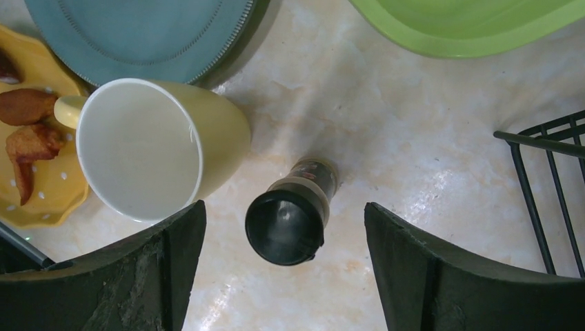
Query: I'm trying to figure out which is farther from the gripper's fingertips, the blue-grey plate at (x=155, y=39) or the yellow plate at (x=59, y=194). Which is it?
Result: yellow plate
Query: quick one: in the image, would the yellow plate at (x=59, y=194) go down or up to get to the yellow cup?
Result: up
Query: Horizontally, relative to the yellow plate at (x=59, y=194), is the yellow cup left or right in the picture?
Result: right
